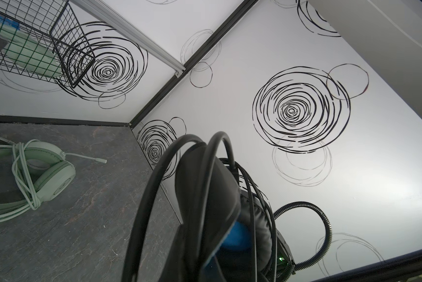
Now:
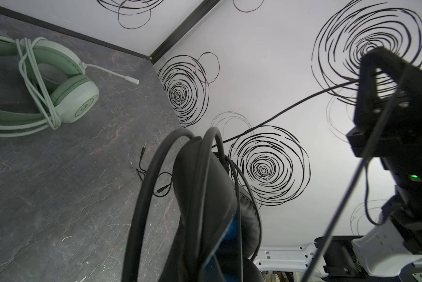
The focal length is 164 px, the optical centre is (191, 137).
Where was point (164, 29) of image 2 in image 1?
[138, 103]
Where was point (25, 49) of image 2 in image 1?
[18, 151]
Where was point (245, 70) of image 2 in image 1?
[206, 129]
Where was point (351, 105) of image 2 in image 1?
[289, 153]
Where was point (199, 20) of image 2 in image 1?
[166, 94]
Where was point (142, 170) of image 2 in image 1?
[115, 232]
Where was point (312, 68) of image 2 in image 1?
[254, 126]
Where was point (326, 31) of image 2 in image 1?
[258, 99]
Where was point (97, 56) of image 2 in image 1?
[80, 135]
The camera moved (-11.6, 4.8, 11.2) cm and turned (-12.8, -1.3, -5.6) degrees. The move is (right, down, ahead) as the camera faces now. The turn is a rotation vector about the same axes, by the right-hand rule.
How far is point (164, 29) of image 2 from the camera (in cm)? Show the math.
In image 1: (138, 103)
Lens distortion: small, but non-square pixels can throw off triangulation
Estimated depth: about 69.6 cm
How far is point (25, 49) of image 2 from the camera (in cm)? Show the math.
In image 1: (18, 151)
Lens distortion: small, but non-square pixels can throw off triangulation
Estimated depth: about 28.8 cm
